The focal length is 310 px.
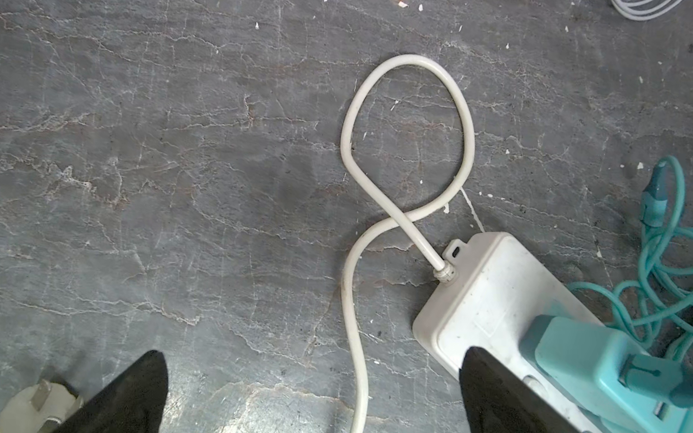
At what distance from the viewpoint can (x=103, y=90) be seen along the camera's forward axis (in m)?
0.17

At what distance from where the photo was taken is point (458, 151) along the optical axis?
0.23m

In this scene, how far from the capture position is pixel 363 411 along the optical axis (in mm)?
174

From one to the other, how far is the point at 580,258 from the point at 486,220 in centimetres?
7.4

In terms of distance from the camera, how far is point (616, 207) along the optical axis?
0.25m

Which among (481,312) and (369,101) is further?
(369,101)

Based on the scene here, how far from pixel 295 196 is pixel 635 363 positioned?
172 millimetres

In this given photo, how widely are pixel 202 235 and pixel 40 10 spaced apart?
0.17 metres

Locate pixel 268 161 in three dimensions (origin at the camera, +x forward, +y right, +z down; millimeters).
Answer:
(193, -50, -33)

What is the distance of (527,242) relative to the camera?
0.23 m

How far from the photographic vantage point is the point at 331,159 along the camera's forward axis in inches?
7.97

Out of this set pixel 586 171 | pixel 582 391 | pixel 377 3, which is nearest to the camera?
pixel 582 391

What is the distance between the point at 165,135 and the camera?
179mm

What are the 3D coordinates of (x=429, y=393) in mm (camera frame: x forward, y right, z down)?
(203, 49, 100)

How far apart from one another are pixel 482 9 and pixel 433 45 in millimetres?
53

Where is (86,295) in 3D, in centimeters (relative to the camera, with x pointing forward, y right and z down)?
(16.2, -14.5, 4.1)

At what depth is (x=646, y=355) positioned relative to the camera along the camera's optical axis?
0.14 meters

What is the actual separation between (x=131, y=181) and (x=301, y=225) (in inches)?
4.12

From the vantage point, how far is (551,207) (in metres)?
0.24

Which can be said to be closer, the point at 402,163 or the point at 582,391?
the point at 582,391

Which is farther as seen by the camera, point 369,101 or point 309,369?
point 369,101

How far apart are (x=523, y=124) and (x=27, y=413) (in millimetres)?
331

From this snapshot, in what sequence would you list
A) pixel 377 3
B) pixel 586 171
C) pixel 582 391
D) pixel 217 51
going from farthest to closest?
pixel 586 171
pixel 377 3
pixel 217 51
pixel 582 391
